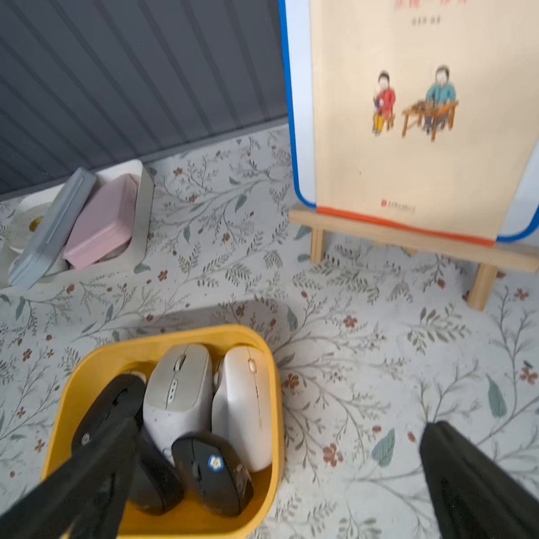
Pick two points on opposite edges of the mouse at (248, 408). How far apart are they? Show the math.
True span: about 6.0 cm
Edges: (212, 408), (273, 409)
Apparent span = sqrt((273 - 212)^2 + (409 - 408)^2) = 61 px
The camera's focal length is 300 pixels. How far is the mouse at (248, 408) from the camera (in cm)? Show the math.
Distance = focal length * true span / apparent span = 300 * 6.0 / 61 = 29.5 cm
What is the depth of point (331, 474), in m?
0.294
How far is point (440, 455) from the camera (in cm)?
8.6
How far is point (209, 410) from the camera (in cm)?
30.4
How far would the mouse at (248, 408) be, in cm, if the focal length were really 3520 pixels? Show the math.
Distance = focal length * true span / apparent span = 3520 * 6.0 / 61 = 346.2 cm
